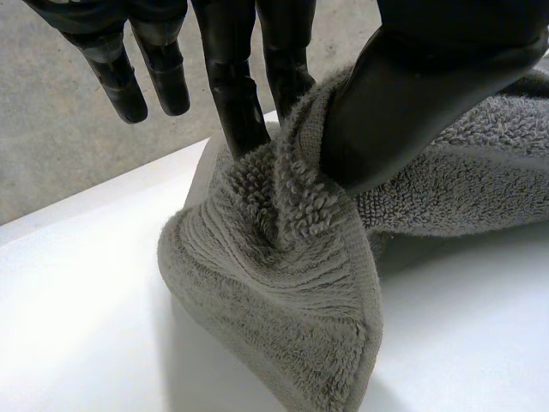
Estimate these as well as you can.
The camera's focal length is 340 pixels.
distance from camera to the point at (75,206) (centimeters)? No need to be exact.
Its depth is about 56 centimeters.
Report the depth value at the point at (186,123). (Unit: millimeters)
Approximately 652 millimeters.
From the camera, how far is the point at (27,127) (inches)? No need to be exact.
I'd say 22 inches.
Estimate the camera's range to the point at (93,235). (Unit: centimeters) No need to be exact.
Somewhere near 44 centimeters.
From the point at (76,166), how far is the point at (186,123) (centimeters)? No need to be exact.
About 21 centimeters apart.
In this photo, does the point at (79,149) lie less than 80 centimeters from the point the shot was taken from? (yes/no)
Yes
